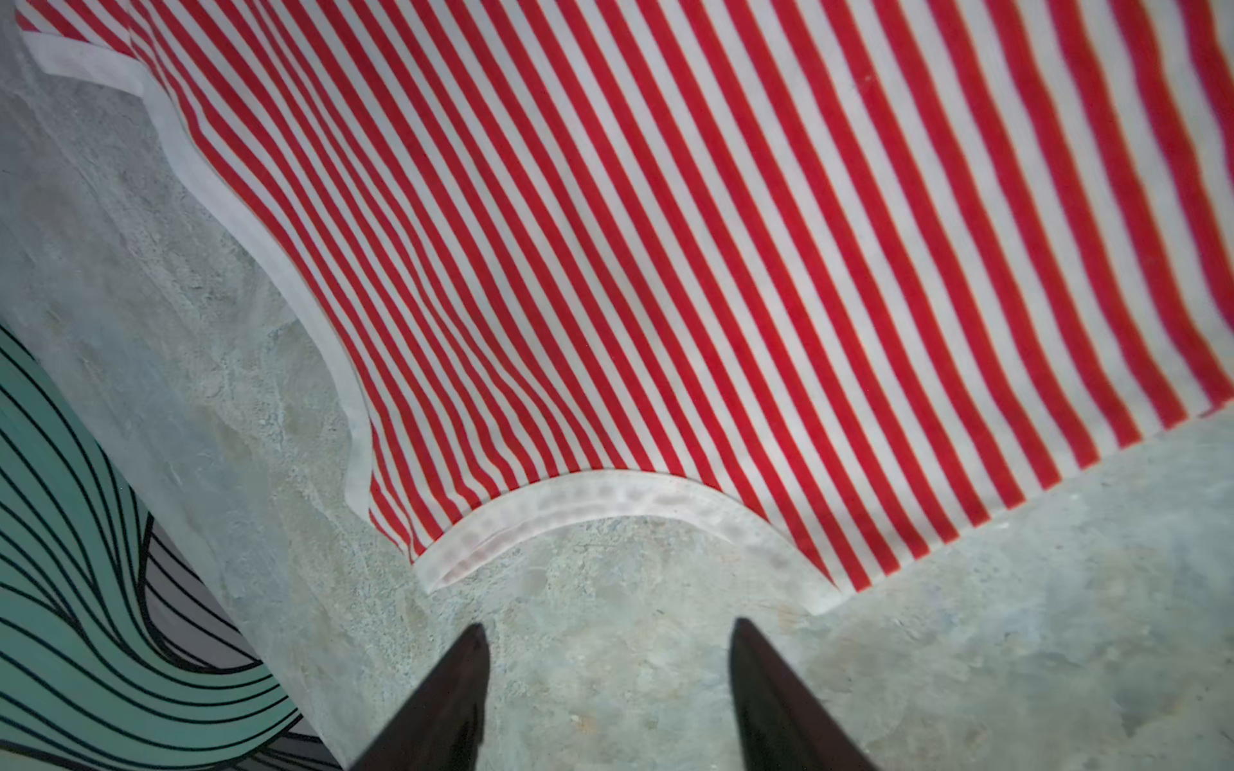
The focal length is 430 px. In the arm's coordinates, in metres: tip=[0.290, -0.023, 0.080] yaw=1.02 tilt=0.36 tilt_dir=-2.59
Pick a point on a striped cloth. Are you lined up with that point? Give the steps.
Striped cloth: at (820, 258)
Going straight down, the gripper lands at: (667, 481)
Gap right in the picture ≈ 0.042 m
Gap up in the picture ≈ 0.075 m
Picture right, in the arm's axes = (cos(yaw), sin(yaw)) = (cos(1.02), sin(1.02)) = (0.523, 0.852)
Picture up, in the arm's axes = (-sin(yaw), cos(yaw)) = (-0.852, 0.523)
Move = gap right × picture right + gap up × picture up = 0.042 × (0.523, 0.852) + 0.075 × (-0.852, 0.523) = (-0.042, 0.075) m
Target = tip + move = (0.290, -0.023) + (-0.042, 0.075) = (0.248, 0.052) m
Length of the move = √((-0.042)² + 0.075²) = 0.086 m
Lined up (within 0.02 m)? 0.086 ≥ 0.02, so no
